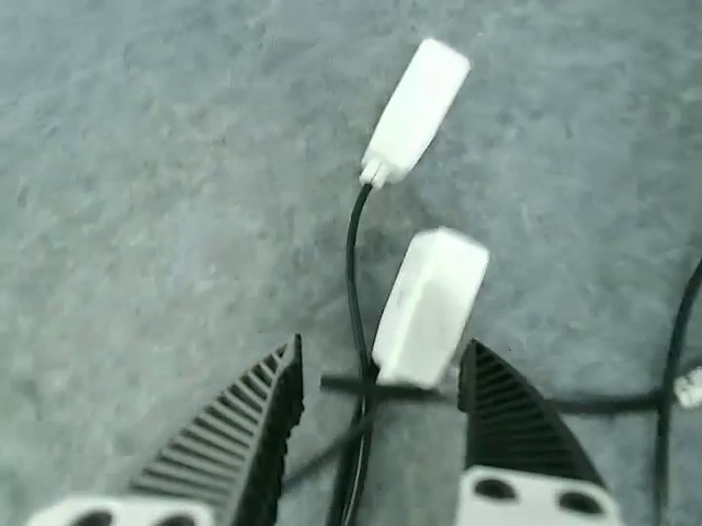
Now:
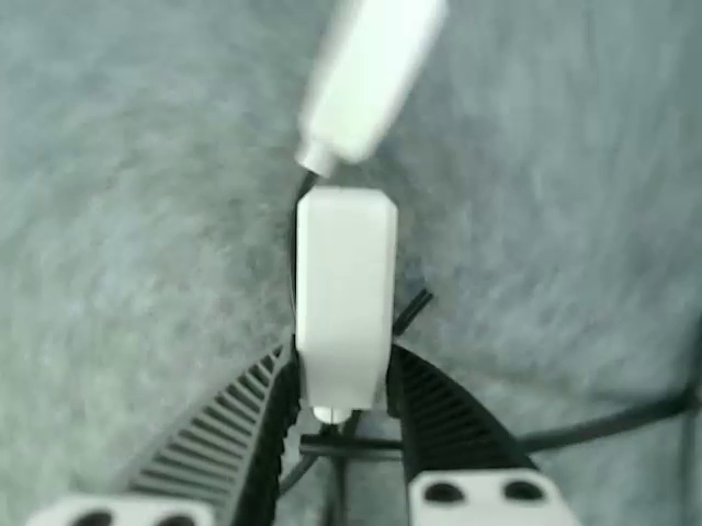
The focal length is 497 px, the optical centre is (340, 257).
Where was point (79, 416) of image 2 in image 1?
[132, 372]
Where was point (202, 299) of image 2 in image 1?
[252, 285]
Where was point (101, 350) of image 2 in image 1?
[162, 318]
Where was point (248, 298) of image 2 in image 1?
[289, 288]
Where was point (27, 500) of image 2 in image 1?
[69, 444]
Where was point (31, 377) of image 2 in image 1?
[99, 335]
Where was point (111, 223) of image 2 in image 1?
[192, 217]
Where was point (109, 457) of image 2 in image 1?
[150, 410]
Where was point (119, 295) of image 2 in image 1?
[186, 275]
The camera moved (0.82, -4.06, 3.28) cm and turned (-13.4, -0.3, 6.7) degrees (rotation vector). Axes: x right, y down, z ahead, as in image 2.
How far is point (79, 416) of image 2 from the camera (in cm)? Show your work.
Match in image 1: (132, 372)
Lens distortion: small
Without the rotation = (132, 372) rotated by (13.4, 0.3, -6.7) degrees = (149, 276)
Parallax in y = 276 - 416 = -140 px
Pixels from centre = 276 - 257 = 19 px
Depth = (focal length · move down - pixels from centre · move ahead) / parallax = (497 · (-4.06) - 19 · 3.28) / (-140) = (-2017.82 - 62.32) / (-140) = -2080.14 / (-140) = 14.9 cm
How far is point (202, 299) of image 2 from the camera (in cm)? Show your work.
Match in image 1: (252, 285)
Lens distortion: small
Without the rotation = (252, 285) rotated by (13.4, 0.3, -6.7) degrees = (251, 178)
Parallax in y = 178 - 299 = -121 px
Pixels from centre = 178 - 257 = -79 px
Depth = (focal length · move down - pixels from centre · move ahead) / parallax = (497 · (-4.06) - (-79) · 3.28) / (-121) = (-2017.82 - (-259.12)) / (-121) = -1758.7 / (-121) = 14.5 cm
